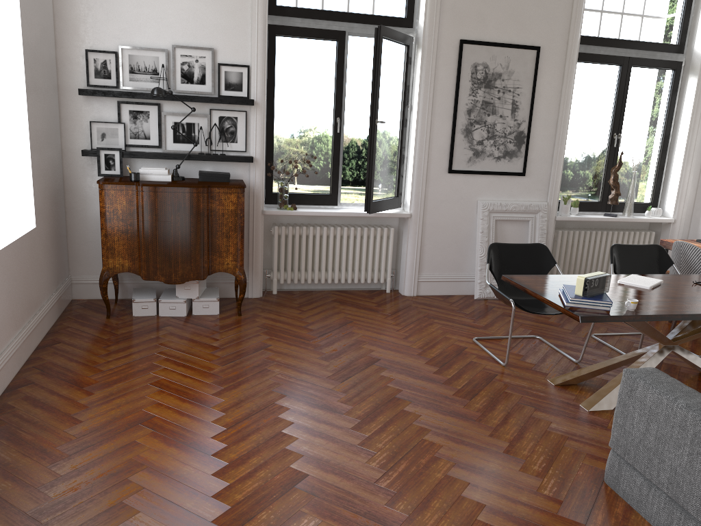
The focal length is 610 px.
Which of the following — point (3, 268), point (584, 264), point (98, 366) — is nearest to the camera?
point (3, 268)

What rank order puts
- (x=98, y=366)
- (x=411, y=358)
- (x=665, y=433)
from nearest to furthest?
(x=665, y=433) < (x=98, y=366) < (x=411, y=358)

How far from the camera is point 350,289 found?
6838 mm

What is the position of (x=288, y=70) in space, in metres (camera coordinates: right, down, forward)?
(-0.62, -2.05, 6.05)

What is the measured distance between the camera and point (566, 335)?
18.3ft

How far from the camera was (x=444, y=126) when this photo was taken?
20.5 feet

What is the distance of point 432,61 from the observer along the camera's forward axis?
604cm

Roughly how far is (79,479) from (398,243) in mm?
4476

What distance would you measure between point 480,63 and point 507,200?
4.80 feet

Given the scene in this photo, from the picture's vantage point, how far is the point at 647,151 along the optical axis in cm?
717

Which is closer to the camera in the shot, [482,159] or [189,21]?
[189,21]

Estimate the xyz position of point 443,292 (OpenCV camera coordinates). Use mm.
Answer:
(1033, 175, 6712)

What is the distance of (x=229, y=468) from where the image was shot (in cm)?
317

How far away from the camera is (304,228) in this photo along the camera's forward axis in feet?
20.7

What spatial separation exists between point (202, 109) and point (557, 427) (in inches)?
163

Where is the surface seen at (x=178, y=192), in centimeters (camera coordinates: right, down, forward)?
(-146, -71, 516)

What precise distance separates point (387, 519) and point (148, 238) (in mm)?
3372

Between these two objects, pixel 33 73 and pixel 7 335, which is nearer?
pixel 7 335

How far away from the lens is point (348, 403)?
13.1 ft

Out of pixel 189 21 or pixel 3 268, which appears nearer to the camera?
pixel 3 268

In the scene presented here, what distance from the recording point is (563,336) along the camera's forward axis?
555cm

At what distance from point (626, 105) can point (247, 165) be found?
173 inches

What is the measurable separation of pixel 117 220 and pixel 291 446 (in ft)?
9.18
